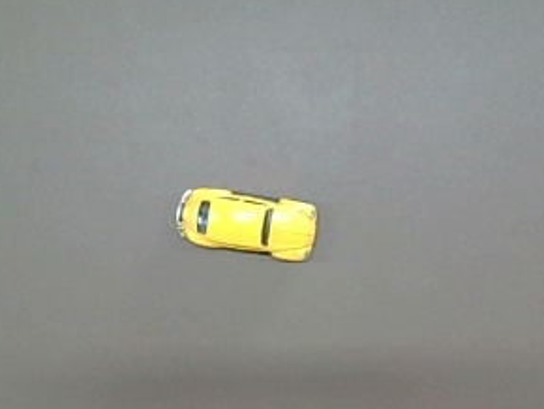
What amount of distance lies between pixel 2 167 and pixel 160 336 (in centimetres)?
18.6

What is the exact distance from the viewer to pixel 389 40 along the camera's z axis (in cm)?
59.2

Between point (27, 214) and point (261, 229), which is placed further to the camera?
point (27, 214)

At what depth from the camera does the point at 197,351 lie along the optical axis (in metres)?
0.60

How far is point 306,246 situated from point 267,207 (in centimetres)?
4.4

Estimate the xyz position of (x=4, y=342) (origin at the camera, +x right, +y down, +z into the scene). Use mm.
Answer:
(-221, 115, 603)

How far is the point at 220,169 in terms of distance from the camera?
59.7 centimetres

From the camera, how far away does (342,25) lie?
1.950 ft

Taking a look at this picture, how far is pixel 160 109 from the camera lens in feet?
1.97

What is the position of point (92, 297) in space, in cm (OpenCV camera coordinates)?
(-14.7, 7.7, 60.1)

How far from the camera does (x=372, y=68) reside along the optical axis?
1.945ft

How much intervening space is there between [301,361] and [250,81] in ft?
0.76

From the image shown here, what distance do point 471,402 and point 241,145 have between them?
285 millimetres

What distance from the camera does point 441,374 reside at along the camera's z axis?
1.926 feet

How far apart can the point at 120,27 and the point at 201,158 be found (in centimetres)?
12.1

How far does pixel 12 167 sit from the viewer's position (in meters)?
0.60

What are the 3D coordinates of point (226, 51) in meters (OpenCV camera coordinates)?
(-0.036, -0.120, 0.598)

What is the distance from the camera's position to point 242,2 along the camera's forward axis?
598 millimetres

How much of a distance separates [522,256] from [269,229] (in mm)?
209
